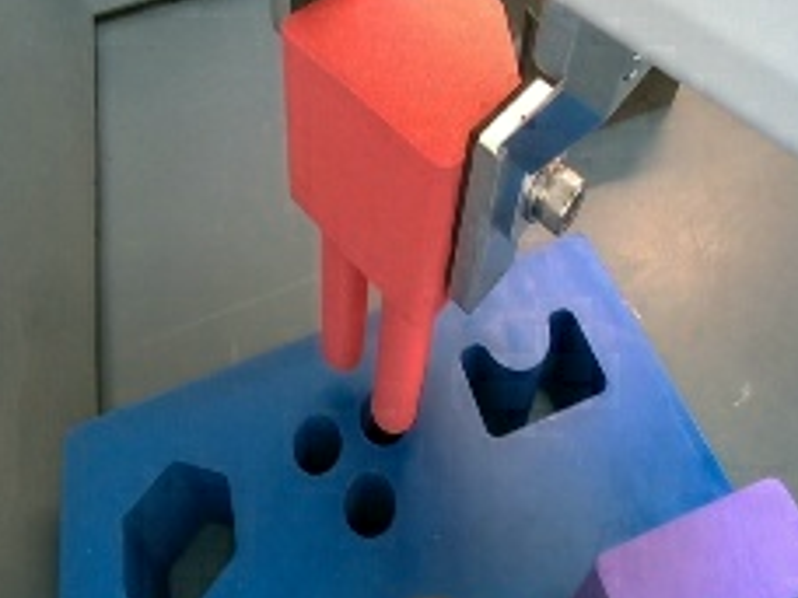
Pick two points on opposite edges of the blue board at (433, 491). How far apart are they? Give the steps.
Physical size ≈ 23.9 cm
Opposite edges: (64, 491), (726, 491)
Size in pixels = 726 − 64 = 662 px
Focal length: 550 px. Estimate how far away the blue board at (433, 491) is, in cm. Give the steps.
Distance from the camera = focal length × physical size / size in pixels = 550 × 23.9 / 662 = 19.9 cm
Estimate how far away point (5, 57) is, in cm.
33.4
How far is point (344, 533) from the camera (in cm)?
19.1
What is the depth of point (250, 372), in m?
0.22
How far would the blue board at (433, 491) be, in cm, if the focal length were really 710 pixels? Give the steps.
Distance from the camera = focal length × physical size / size in pixels = 710 × 23.9 / 662 = 25.6 cm
